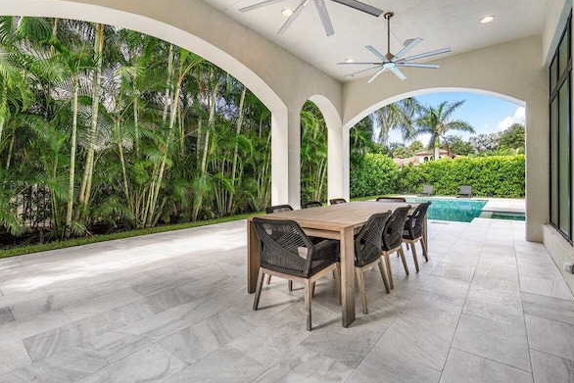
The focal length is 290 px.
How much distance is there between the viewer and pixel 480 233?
5317 millimetres

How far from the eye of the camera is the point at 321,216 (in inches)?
103

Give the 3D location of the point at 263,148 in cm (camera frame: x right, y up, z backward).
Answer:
(-58, 104, -697)

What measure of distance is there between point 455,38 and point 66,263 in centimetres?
679

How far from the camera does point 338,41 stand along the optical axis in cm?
517

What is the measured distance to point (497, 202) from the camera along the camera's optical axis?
37.3 ft

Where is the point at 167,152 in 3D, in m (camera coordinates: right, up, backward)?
(-2.16, 0.70, -5.18)

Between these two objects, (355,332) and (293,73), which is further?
(293,73)

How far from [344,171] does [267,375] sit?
6.48 metres

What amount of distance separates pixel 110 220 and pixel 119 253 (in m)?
1.41

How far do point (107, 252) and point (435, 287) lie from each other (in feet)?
13.2

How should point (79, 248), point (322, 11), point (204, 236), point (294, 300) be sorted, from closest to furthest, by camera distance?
point (294, 300) → point (322, 11) → point (79, 248) → point (204, 236)

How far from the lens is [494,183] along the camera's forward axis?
13198 mm

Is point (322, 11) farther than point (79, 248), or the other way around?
point (79, 248)

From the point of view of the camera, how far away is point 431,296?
2.54m

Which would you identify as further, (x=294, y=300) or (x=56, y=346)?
(x=294, y=300)

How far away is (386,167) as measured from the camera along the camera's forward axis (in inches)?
582

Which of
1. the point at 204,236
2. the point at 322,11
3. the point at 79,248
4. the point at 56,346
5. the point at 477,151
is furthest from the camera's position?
the point at 477,151

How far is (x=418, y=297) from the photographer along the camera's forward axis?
2522 millimetres

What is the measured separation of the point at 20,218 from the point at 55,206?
0.50 meters

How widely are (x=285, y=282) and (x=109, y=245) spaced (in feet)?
9.83

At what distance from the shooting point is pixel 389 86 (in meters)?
6.55

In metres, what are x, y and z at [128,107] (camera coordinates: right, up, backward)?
(-2.82, 1.50, -5.11)
